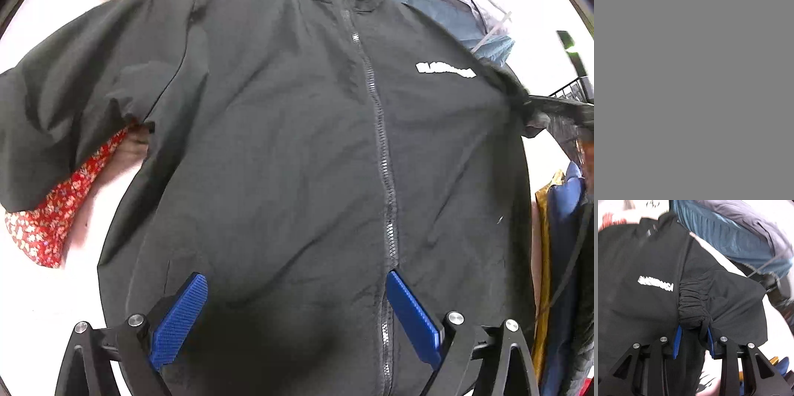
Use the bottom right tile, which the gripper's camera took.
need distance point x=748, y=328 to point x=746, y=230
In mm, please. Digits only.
619
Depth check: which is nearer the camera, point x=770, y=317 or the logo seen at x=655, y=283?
logo seen at x=655, y=283
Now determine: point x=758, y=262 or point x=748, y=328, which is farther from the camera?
point x=758, y=262
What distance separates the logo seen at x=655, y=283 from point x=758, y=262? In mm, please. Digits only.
705
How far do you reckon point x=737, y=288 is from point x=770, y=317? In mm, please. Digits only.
192
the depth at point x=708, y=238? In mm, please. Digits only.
846
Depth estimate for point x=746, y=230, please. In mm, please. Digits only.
432
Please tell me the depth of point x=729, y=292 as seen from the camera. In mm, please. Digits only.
171
